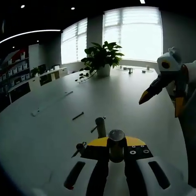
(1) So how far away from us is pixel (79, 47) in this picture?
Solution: 295.2 centimetres.
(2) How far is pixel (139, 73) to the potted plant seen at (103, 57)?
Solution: 53.3 centimetres.
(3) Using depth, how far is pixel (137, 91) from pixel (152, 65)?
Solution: 196.6 centimetres.
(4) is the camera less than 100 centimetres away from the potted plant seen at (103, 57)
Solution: Yes.
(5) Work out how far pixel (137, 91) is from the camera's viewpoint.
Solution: 45.8 centimetres.
